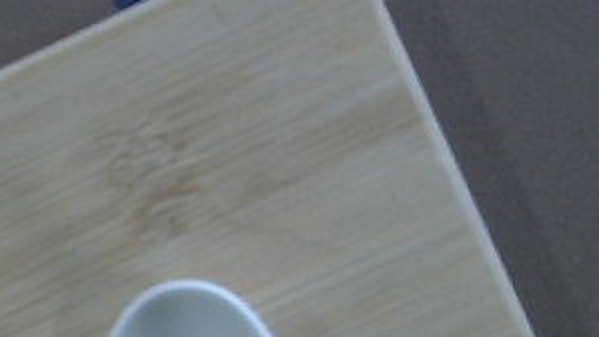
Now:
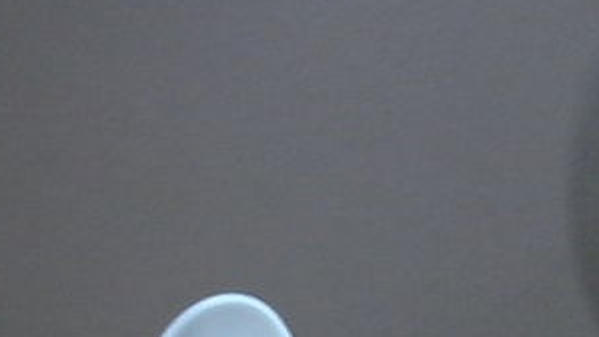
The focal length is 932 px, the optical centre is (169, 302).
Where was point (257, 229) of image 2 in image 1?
out of view
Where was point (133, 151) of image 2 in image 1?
out of view
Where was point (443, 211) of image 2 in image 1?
out of view
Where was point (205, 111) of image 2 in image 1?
out of view
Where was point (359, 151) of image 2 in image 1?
out of view
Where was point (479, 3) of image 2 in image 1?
out of view
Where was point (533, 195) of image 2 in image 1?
out of view
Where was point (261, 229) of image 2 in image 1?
out of view
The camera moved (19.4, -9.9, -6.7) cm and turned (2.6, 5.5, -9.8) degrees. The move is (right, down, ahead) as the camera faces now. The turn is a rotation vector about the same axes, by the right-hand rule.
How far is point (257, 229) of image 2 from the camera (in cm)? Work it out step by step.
In image 1: out of view, so can't triangulate
Estimated depth ≈ 25.8 cm
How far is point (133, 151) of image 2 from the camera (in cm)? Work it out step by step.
In image 1: out of view, so can't triangulate
Estimated depth ≈ 25.7 cm
